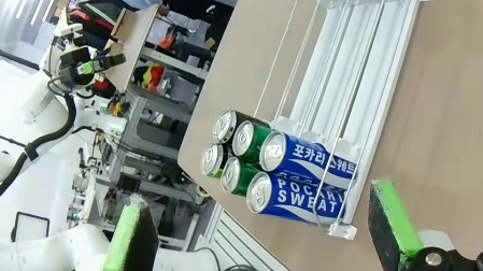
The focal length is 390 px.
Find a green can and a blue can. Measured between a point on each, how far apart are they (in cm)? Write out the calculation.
Green can: pixel (251, 133), depth ≈ 53.6 cm
Blue can: pixel (292, 157), depth ≈ 46.4 cm
Gap across the image ≈ 5.9 cm
Depth gap = 53.6 − 46.4 = 7.2 cm
Straight-line distance = √(gap across the image² + depth gap²) = √(5.9² + 7.2²) = 9.3 cm
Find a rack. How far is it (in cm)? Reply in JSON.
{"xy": [346, 87], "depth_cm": 61.9}
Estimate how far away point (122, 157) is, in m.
2.400
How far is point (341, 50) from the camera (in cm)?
66.3
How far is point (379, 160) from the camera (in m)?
0.524
